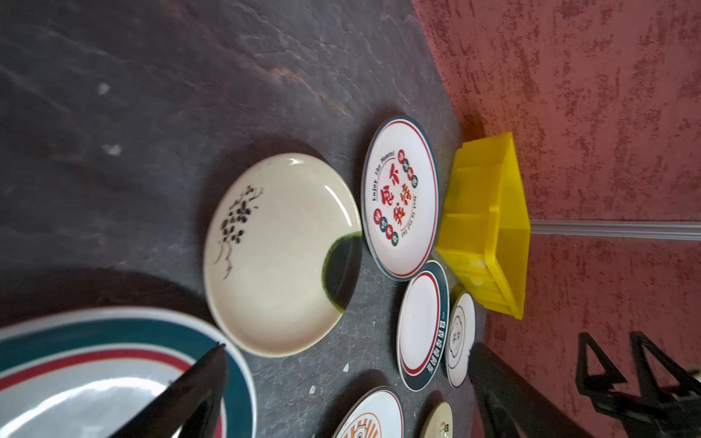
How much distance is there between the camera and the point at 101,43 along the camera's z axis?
0.128m

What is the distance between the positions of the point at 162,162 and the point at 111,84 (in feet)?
0.138

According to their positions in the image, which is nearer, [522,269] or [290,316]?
[290,316]

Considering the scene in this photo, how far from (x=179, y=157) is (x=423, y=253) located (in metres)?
0.319

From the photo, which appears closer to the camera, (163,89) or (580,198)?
(163,89)

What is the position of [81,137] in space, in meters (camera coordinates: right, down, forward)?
(-0.134, -0.038, 0.123)

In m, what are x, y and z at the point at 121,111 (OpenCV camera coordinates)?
(-0.124, -0.054, 0.134)

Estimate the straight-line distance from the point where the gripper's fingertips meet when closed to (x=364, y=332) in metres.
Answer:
0.218

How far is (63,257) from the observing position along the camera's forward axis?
119mm

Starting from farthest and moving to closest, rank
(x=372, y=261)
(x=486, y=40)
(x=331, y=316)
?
(x=486, y=40)
(x=372, y=261)
(x=331, y=316)

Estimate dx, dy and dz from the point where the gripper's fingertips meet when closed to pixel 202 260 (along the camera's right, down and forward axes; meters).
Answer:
(-0.096, -0.024, 0.070)

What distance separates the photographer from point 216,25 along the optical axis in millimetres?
170

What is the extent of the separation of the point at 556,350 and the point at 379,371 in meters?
0.649

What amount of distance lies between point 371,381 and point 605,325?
71.9cm

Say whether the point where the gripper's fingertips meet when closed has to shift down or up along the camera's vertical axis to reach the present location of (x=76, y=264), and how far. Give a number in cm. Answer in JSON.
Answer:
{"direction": "up", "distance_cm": 2.9}

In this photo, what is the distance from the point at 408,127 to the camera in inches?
12.98

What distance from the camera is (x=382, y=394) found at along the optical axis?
0.977 ft

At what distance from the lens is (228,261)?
17.0 cm

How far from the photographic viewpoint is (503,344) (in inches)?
29.10

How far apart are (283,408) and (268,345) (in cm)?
7.1

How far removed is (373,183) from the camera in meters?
0.296

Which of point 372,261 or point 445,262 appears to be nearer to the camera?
point 372,261

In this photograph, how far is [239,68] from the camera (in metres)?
0.182

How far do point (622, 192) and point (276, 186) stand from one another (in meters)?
0.822

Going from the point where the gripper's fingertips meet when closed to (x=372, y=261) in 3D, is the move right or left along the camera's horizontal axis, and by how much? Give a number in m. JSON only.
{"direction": "right", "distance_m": 0.031}

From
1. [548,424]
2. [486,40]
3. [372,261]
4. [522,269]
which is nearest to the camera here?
[548,424]

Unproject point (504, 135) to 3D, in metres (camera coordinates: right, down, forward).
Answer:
(0.288, -0.142, 0.453)
